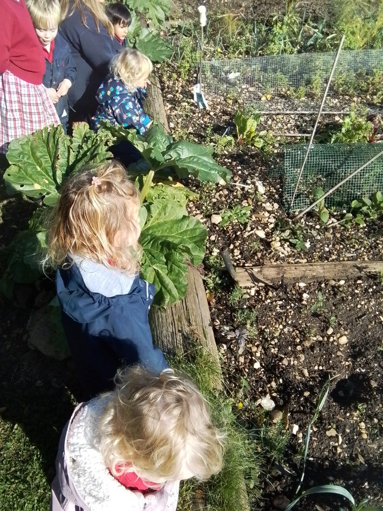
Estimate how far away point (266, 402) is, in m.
2.691
